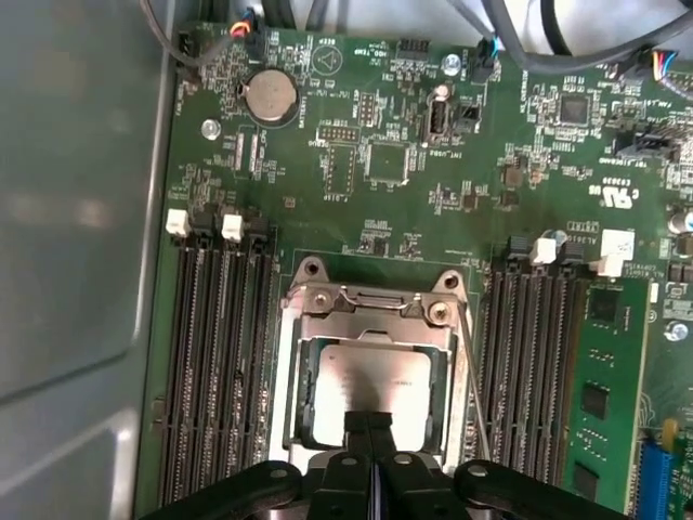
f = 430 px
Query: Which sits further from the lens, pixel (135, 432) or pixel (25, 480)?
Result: pixel (135, 432)
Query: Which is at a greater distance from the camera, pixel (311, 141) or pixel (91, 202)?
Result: pixel (311, 141)
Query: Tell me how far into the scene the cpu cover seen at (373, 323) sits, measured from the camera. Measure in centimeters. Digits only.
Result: 16.6
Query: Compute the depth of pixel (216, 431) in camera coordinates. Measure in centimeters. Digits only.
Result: 17.0
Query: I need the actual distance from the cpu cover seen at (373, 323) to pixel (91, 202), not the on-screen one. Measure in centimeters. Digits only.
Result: 10.4
